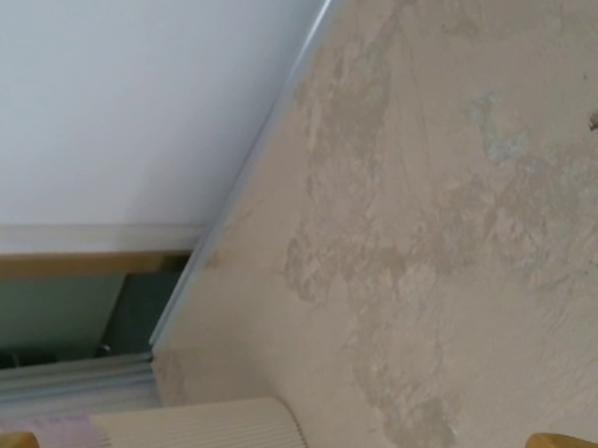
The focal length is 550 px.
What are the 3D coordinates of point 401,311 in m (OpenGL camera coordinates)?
(0.085, -0.073, -0.457)

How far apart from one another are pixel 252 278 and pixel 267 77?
0.248 meters

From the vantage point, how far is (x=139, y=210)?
79.7 cm

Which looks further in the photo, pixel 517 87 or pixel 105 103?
pixel 105 103

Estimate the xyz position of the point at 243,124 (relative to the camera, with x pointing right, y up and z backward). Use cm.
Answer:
(-7.4, 13.1, -74.1)

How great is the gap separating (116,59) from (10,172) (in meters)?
0.201

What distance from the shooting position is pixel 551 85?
1.163ft

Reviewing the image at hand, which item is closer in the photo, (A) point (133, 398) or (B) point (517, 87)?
(B) point (517, 87)

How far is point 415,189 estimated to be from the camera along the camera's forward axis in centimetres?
44.6

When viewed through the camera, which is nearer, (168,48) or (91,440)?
(91,440)

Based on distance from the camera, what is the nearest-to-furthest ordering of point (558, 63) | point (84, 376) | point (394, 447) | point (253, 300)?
point (558, 63), point (394, 447), point (253, 300), point (84, 376)

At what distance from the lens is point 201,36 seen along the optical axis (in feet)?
2.000

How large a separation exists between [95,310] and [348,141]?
315.3 cm

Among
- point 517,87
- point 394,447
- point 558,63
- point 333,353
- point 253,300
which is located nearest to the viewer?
point 558,63

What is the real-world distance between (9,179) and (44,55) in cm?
18.5

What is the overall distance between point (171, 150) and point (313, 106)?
0.248m

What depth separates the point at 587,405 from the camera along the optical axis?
0.329 m

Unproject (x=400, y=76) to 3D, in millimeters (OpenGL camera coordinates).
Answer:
(82, 120, -462)

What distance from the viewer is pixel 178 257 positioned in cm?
91.8

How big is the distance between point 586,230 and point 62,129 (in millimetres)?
549

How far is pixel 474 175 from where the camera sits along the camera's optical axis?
40.0cm

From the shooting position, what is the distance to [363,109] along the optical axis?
497 mm

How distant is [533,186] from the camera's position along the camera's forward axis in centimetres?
36.2
